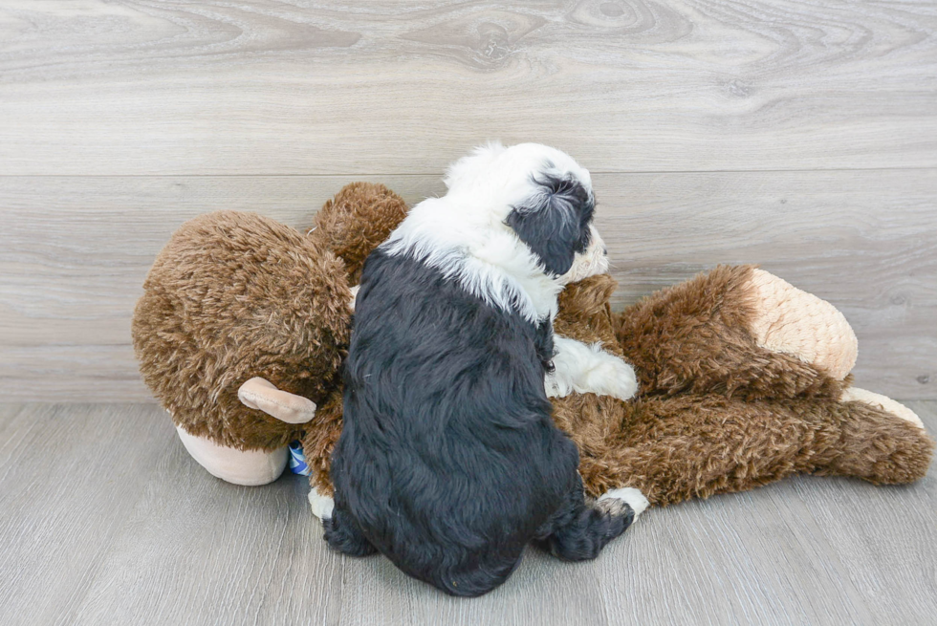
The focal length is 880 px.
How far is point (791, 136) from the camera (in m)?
0.740
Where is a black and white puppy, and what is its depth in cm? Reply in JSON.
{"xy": [474, 380], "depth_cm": 57.0}
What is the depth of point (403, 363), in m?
0.574
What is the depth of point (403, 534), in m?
0.575
